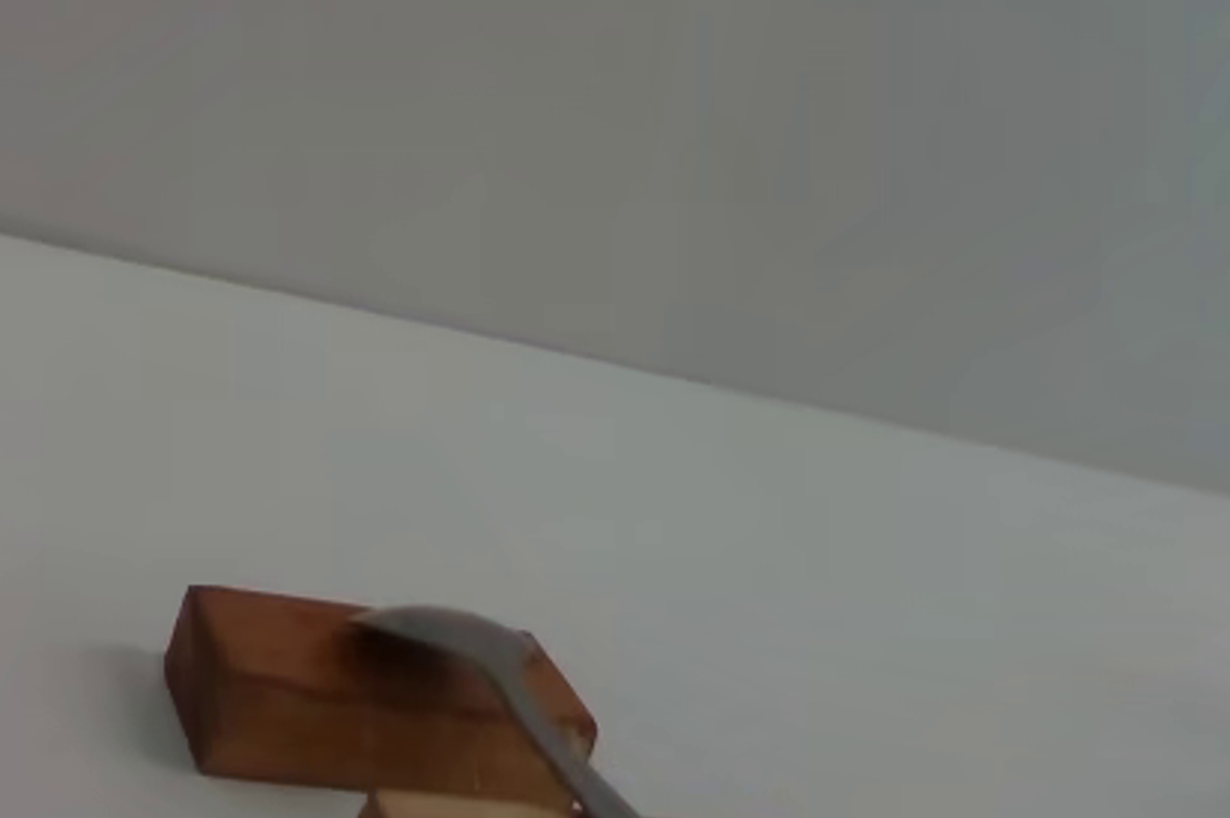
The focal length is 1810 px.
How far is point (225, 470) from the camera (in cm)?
38.2
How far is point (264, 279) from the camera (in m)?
0.530
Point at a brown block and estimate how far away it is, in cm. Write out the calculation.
Position in the image: (303, 700)
Edges: (167, 675), (505, 715)
Size in the image = √((505 - 167)² + (715 - 675)²) = 340 px
Actual size ≈ 5.1 cm
Distance = focal length × actual size / size in the image = 1810 × 5.1 / 340 = 27.1 cm
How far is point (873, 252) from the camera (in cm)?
58.3
